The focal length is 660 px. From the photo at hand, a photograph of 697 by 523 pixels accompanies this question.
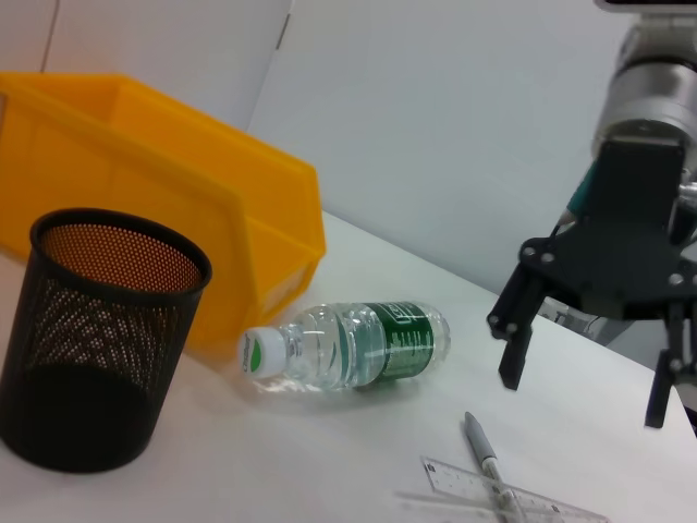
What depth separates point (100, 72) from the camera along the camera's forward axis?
536 millimetres

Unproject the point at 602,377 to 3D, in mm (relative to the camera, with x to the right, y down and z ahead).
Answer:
(269, 117, 689)

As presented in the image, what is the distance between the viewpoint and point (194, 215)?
41.6 cm

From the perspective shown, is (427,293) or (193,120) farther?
(427,293)

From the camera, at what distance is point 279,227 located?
537mm

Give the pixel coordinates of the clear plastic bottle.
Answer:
(349, 344)

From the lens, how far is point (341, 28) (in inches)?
31.56

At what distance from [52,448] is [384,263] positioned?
48.4 centimetres

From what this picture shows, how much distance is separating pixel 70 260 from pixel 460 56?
558 mm

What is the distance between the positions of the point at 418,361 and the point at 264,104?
0.493m

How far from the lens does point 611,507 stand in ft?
1.551

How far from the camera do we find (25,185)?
448 millimetres

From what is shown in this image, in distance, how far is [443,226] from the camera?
0.819m

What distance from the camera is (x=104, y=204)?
433mm

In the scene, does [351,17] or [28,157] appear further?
[351,17]

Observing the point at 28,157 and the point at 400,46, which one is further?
the point at 400,46

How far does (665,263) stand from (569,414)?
0.925ft

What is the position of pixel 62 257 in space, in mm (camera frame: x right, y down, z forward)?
(-140, -3, 336)
